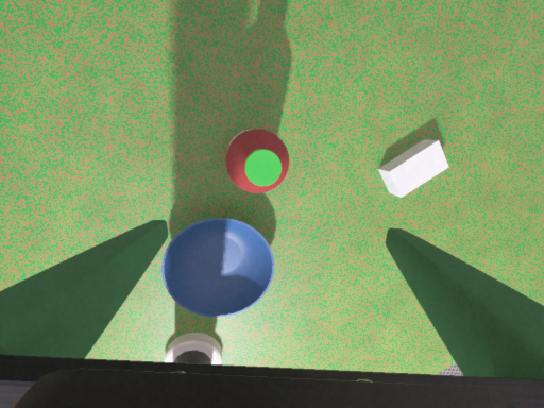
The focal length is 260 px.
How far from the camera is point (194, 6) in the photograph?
302mm

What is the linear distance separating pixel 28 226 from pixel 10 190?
0.161ft

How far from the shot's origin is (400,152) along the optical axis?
0.388 meters

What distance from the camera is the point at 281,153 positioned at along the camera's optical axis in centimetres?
24.4

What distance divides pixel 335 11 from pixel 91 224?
418mm

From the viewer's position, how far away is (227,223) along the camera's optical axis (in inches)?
13.99

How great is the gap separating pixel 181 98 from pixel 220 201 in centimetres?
14.1

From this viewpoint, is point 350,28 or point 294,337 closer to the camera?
point 350,28

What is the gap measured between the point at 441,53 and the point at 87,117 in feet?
1.537

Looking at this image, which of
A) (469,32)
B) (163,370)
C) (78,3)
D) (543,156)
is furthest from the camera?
(543,156)

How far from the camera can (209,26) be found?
1.016 ft

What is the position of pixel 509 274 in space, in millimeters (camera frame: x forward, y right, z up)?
(485, 440, -131)

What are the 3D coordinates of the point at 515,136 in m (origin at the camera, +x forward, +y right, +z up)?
(0.409, 0.382, 0.106)

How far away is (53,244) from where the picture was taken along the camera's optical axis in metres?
0.350

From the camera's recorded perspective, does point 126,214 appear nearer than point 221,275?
Yes

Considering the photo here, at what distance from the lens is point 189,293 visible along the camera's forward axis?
1.205ft

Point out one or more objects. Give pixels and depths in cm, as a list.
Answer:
- block (413,167): 36.5 cm
- bottle (257,162): 21.3 cm
- bowl (218,267): 39.0 cm

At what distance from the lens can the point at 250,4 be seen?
12.20 inches
